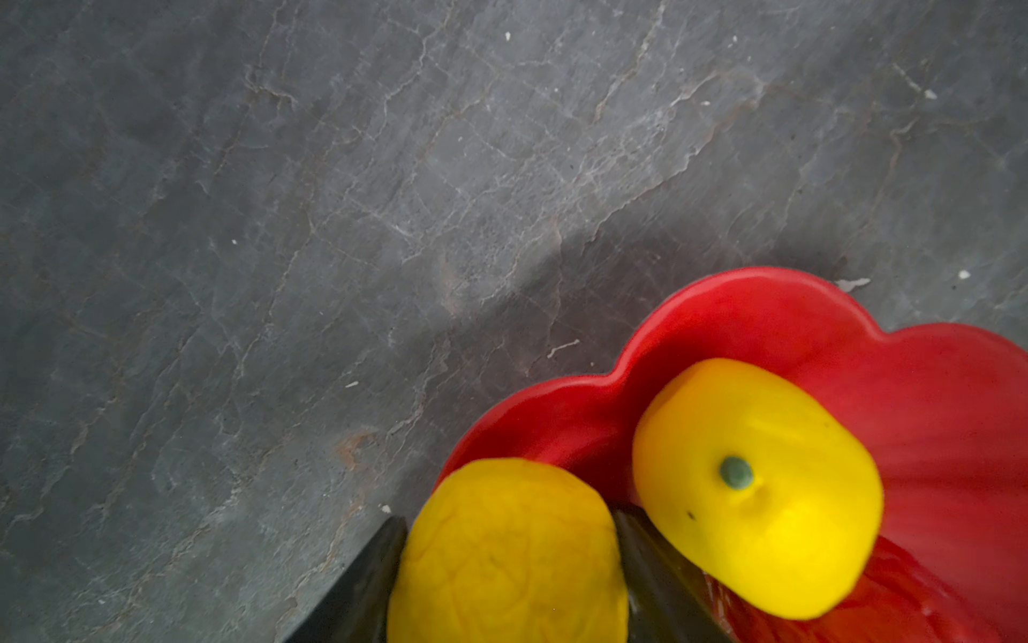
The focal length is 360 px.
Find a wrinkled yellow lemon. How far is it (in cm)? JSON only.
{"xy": [512, 559], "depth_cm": 7.2}
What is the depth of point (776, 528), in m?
0.081
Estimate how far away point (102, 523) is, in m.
0.151
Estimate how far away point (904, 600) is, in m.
0.106
